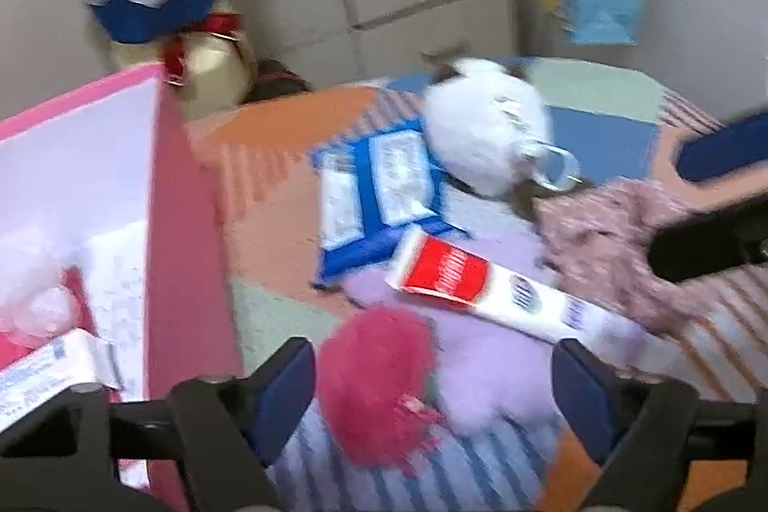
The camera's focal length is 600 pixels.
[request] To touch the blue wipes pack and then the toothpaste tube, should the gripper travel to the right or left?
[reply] right
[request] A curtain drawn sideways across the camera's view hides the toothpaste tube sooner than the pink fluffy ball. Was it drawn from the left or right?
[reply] right
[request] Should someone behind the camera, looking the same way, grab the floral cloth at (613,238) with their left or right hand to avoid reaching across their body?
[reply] right
